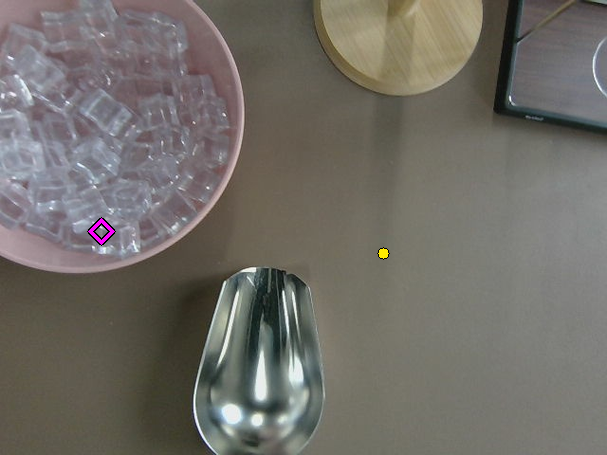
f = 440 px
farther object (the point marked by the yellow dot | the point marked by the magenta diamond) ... the point marked by the yellow dot
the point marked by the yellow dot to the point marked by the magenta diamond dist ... 8.8 inches
